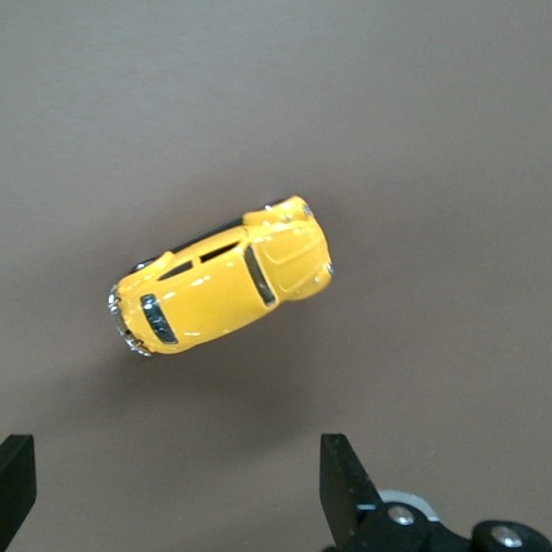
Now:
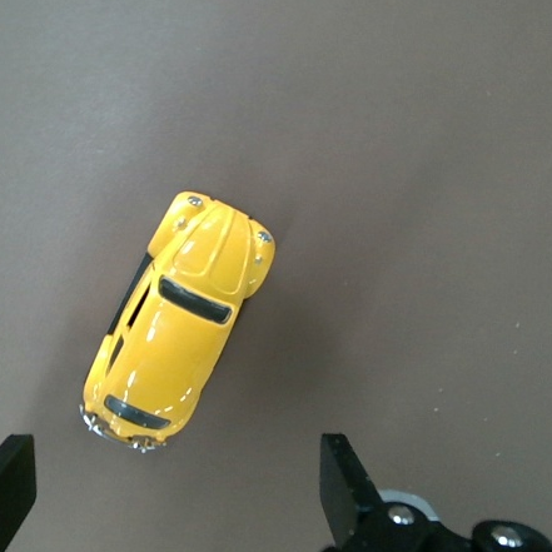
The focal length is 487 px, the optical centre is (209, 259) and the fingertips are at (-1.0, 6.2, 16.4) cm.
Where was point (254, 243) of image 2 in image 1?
[320, 268]
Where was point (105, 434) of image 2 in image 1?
[115, 316]
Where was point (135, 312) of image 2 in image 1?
[213, 253]
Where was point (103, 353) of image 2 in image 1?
[160, 263]
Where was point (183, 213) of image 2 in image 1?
[293, 213]
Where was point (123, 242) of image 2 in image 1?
[228, 198]
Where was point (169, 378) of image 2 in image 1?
[202, 314]
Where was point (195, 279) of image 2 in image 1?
[269, 262]
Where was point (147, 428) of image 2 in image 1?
[155, 335]
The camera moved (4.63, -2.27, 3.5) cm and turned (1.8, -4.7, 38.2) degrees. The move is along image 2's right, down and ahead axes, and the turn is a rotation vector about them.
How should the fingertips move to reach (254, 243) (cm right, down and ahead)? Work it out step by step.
In image 1: (320, 268)
Lens distortion: small
Without the rotation = (320, 268) rotated by (-1.8, 4.7, -38.2) degrees = (346, 198)
Shift in x = 346 - 254 = 92 px
Pixels from centre = 346 - 209 = 137 px
Depth = (focal length * move right - pixels from centre * move ahead) / shift = (487 * 4.63 - 137 * 3.5) / 92 = (2254.81 - 479.5) / 92 = 1775.31 / 92 = 19.3 cm
Right of the camera = (x - centre x) * depth / focal length = (254 - 209) * 19.3 / 487 = 1.8 cm
Down from the camera = (y - centre y) * depth / focal length = (243 - 259) * 19.3 / 487 = -0.6 cm
From the fingertips = (right, down, depth) - fingertips = (1.8, -0.6, 19.3) - (-1.0, 6.2, 16.4) = (2.8, -6.8, 2.9) cm
Between the fingers? no
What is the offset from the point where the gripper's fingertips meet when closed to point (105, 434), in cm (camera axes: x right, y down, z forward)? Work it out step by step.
In image 1: (115, 316)
Lens distortion: small
Without the rotation = (115, 316) rotated by (-1.8, 4.7, -38.2) degrees = (212, 363)
Shift in x = 212 - 105 = 107 px
Pixels from centre = 212 - 209 = 3 px
Depth = (focal length * move right - pixels from centre * move ahead) / shift = (487 * 4.63 - 3 * 3.5) / 107 = (2254.81 - 10.5) / 107 = 2244.31 / 107 = 21.0 cm
Right of the camera = (x - centre x) * depth / focal length = (105 - 209) * 21.0 / 487 = -4.5 cm
Down from the camera = (y - centre y) * depth / focal length = (434 - 259) * 21.0 / 487 = 7.5 cm
From the fingertips = (right, down, depth) - fingertips = (-4.5, 7.5, 21.0) - (-1.0, 6.2, 16.4) = (-3.5, 1.3, 4.6) cm
Between the fingers? no
